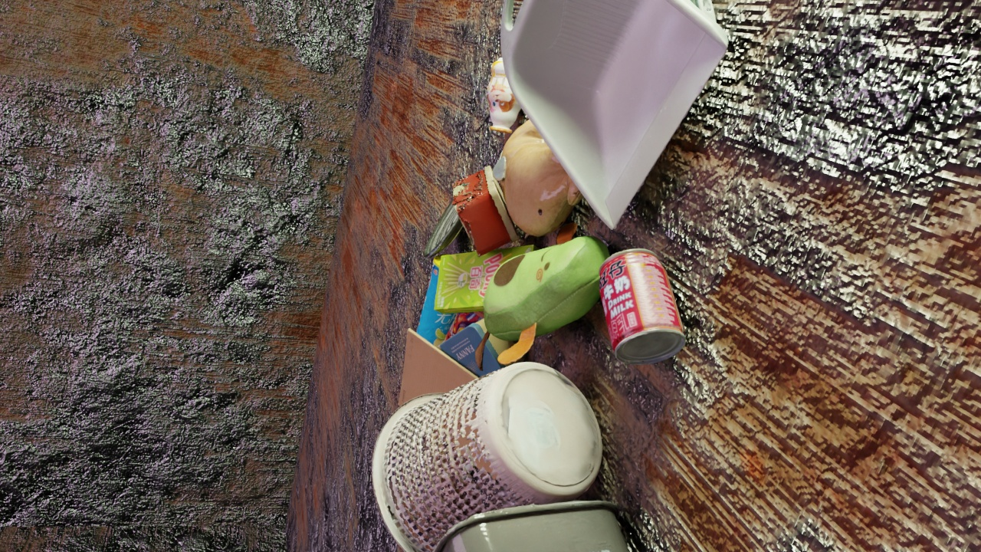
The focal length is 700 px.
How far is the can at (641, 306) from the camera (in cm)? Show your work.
Endpoints: (626, 249), (653, 363)
Physical size ≈ 11.0 cm
Size in pixels = sqrt((653 - 626)^2 + (363 - 249)^2) = 117 px
Distance = focal length * physical size / size in pixels = 700 * 11.0 / 117 = 65.8 cm
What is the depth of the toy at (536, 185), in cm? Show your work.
Endpoints: (507, 139), (564, 221)
Physical size ≈ 12.5 cm
Size in pixels = sqrt((564 - 507)^2 + (221 - 139)^2) = 100 px
Distance = focal length * physical size / size in pixels = 700 * 12.5 / 100 = 87.5 cm
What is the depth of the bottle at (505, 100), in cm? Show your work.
Endpoints: (499, 57), (507, 133)
Physical size ≈ 11.7 cm
Size in pixels = sqrt((507 - 499)^2 + (133 - 57)^2) = 76 px
Distance = focal length * physical size / size in pixels = 700 * 11.7 / 76 = 107.8 cm
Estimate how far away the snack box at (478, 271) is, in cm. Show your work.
Endpoints: (433, 259), (534, 248)
Physical size ≈ 14.1 cm
Size in pixels = sqrt((534 - 433)^2 + (259 - 248)^2) = 102 px
Distance = focal length * physical size / size in pixels = 700 * 14.1 / 102 = 96.8 cm
